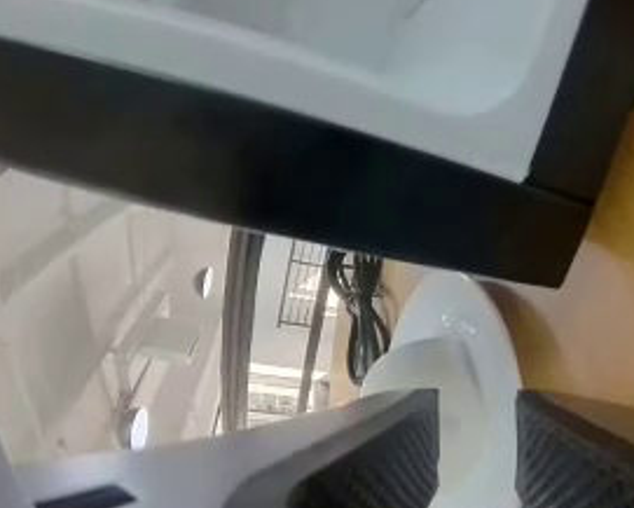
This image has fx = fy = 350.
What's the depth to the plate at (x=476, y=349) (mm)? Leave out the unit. 128
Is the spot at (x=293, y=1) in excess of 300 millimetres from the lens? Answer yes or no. no
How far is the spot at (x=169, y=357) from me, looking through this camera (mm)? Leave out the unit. 4537
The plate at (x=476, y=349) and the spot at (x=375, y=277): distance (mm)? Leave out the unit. 202
